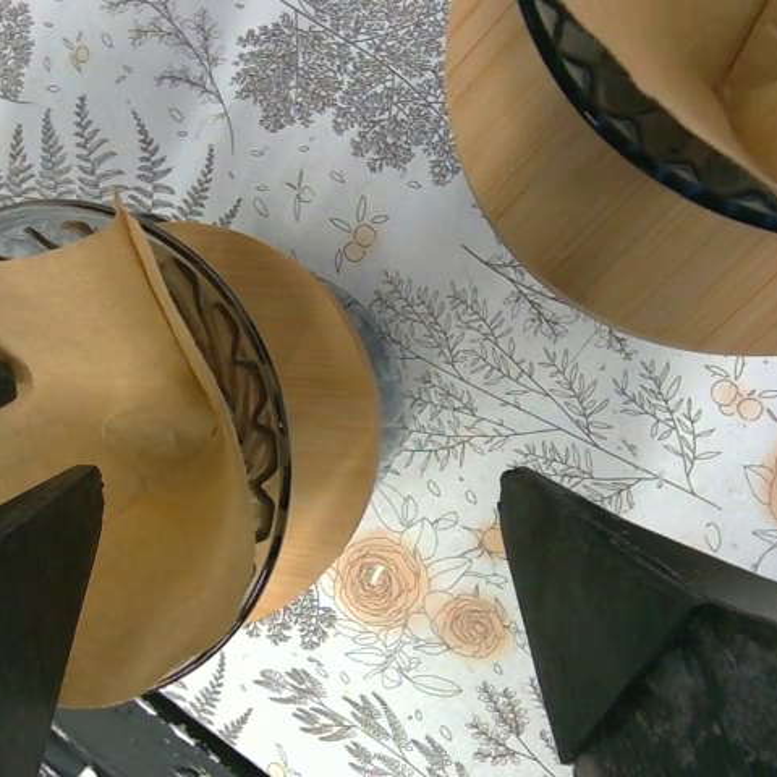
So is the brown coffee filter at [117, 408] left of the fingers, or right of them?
It's left for the brown coffee filter at [117, 408].
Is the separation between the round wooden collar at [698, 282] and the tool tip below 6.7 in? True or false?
True.
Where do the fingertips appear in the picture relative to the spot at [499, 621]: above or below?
The fingertips appear above the spot at [499, 621] in the picture.
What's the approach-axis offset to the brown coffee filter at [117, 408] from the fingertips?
1.9 cm or so.
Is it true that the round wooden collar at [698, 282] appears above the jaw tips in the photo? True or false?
True.
